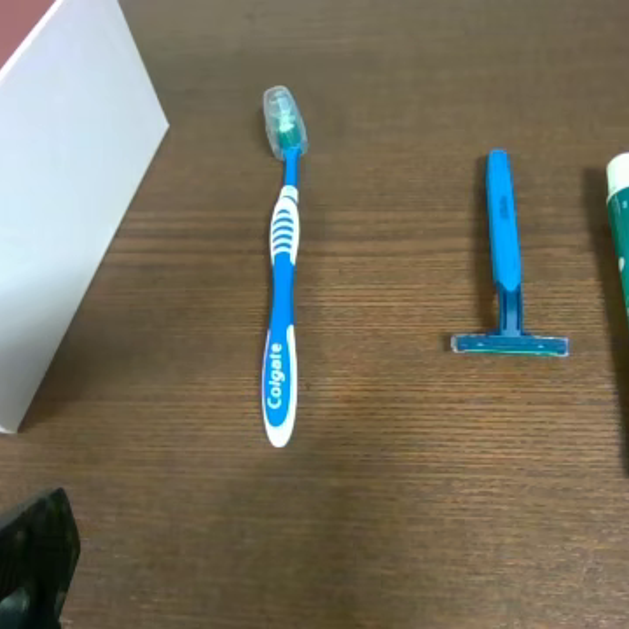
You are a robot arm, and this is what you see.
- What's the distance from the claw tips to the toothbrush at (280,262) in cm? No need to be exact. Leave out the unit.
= 16
